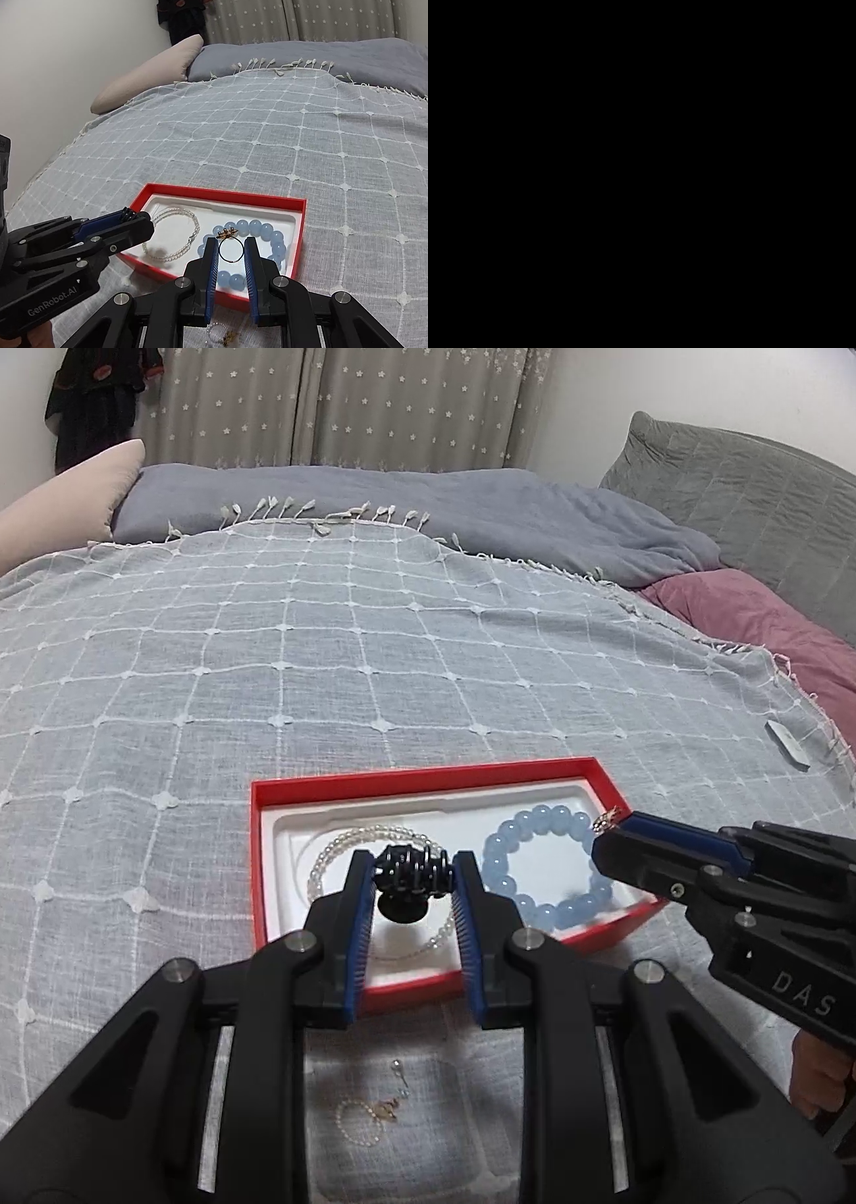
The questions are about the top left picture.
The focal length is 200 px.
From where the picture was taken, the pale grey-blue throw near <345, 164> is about 9.7 inches away.
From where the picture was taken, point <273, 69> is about 24.5 inches away.
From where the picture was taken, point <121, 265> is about 8.6 inches away.
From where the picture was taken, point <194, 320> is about 2.4 inches away.
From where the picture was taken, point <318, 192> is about 8.9 inches away.
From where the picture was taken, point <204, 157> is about 13.4 inches away.
